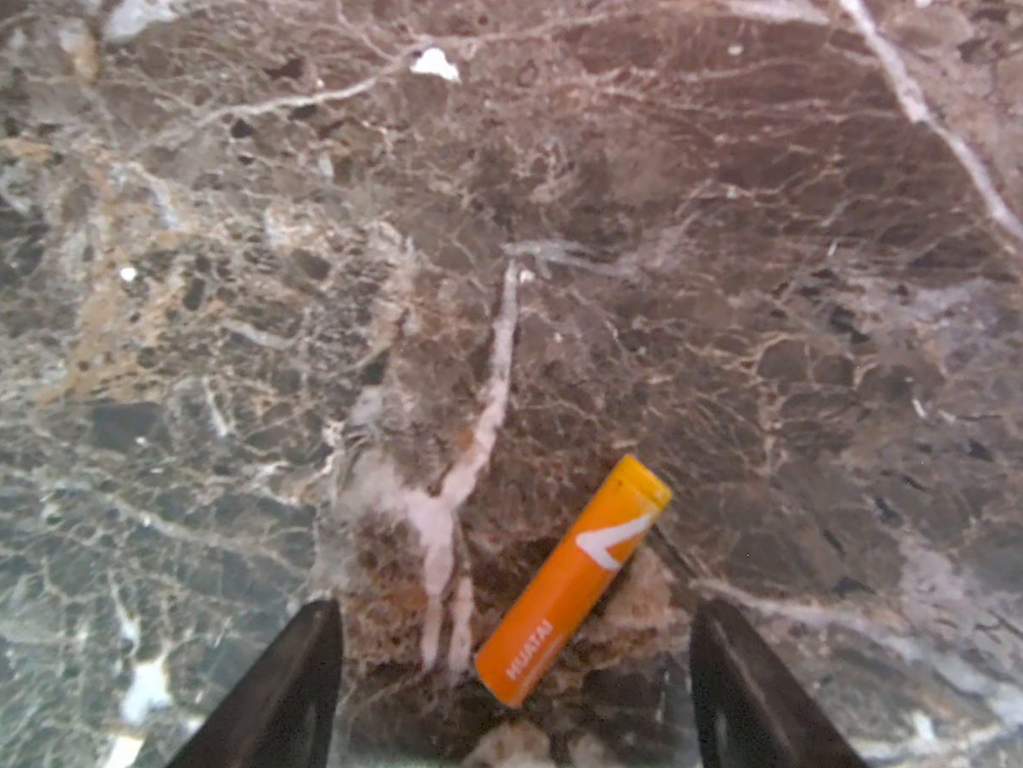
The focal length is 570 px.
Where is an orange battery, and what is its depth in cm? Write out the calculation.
Position in the image: (606, 533)
Endpoints: (491, 690), (652, 473)
Size in pixels = sqrt((652 - 491)^2 + (690 - 473)^2) = 270 px
Real size ≈ 4.3 cm
Distance from the camera = focal length * real size / size in pixels = 570 * 4.3 / 270 = 9.1 cm
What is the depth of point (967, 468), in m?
0.11
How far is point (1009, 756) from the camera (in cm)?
10.3
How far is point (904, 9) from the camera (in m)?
0.12
